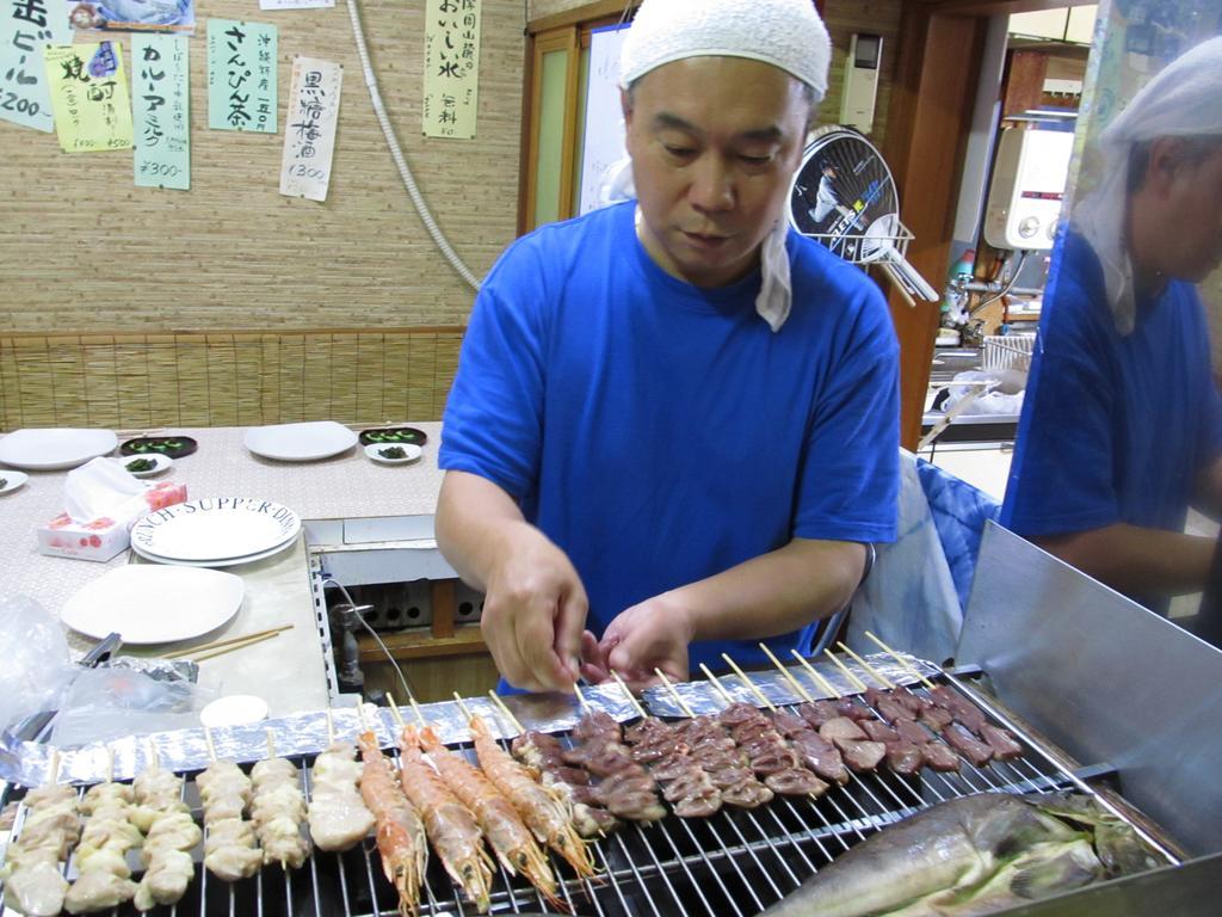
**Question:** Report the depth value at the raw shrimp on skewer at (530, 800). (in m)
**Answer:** 1.05

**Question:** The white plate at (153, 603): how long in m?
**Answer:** 0.22

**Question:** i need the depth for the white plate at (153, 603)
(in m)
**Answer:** 1.59

